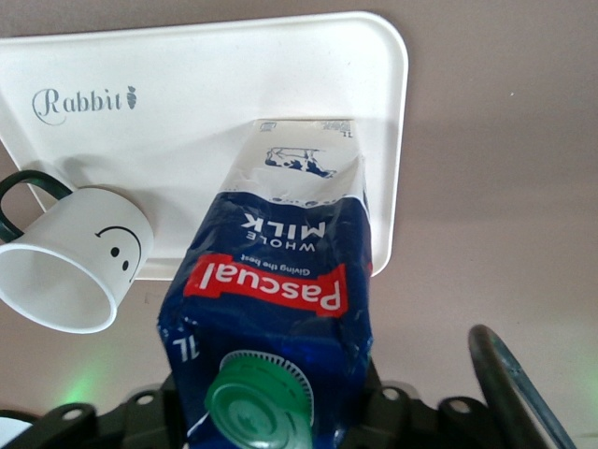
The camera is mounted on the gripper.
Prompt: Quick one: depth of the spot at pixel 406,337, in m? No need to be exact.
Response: 0.41 metres.

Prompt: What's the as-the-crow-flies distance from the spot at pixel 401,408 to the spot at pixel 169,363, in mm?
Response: 69 millimetres.

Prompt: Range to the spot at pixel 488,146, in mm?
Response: 267 millimetres.

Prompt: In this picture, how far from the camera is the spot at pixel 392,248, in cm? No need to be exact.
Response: 33 centimetres.

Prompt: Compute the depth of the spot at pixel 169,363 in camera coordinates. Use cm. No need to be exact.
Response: 11 centimetres.

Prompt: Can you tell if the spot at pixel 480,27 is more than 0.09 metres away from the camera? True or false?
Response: True.

